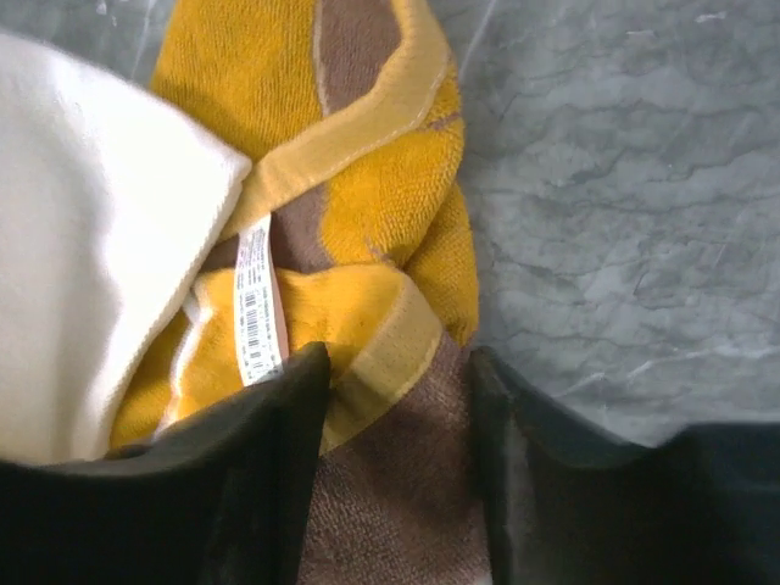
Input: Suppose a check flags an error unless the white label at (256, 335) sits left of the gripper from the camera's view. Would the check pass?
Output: yes
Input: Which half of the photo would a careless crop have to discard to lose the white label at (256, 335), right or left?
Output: left
